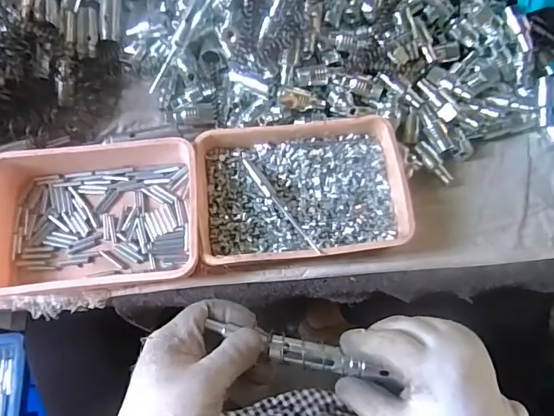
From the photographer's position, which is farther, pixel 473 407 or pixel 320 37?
pixel 320 37

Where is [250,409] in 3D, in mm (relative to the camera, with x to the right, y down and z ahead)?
(-30, 234, 504)

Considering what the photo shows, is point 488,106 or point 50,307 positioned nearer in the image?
point 50,307

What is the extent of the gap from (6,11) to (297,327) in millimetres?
704

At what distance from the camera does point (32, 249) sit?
43.5 cm

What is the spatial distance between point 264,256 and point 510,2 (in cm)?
38.3

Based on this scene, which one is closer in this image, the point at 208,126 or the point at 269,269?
the point at 269,269

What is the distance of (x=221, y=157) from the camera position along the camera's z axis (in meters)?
0.456

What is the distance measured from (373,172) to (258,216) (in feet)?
0.414

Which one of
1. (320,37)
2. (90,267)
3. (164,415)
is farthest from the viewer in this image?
(320,37)

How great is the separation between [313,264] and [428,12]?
299 mm

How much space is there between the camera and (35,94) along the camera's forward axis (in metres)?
0.484

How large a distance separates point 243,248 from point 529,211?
0.989 ft

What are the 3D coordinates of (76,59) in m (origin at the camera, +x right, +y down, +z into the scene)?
(-0.217, -0.162, 0.492)

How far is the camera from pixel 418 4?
46.7 cm

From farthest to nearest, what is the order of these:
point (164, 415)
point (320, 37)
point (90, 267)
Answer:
point (320, 37) → point (90, 267) → point (164, 415)

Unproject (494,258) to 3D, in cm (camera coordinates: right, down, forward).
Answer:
(22.0, 5.1, 43.0)

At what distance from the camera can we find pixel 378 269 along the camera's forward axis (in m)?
0.425

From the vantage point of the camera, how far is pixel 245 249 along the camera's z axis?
1.391 feet

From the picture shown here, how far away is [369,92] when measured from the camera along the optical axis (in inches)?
17.75

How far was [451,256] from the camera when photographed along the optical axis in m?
0.432

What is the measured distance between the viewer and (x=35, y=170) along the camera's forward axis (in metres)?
0.461

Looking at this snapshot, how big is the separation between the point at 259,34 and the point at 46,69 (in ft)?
0.797
